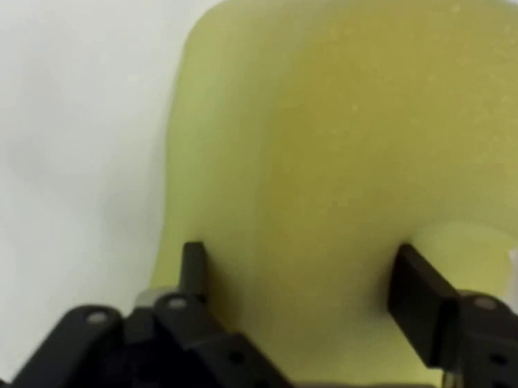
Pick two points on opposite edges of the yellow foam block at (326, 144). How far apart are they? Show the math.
Real size ≈ 12.0 cm
Endpoints: (183, 59), (506, 250)
Apparent size = √((506 − 183)² + (250 − 59)²) = 375 px
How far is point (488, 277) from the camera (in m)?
0.16
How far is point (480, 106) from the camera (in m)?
0.13
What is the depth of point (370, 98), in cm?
12.5
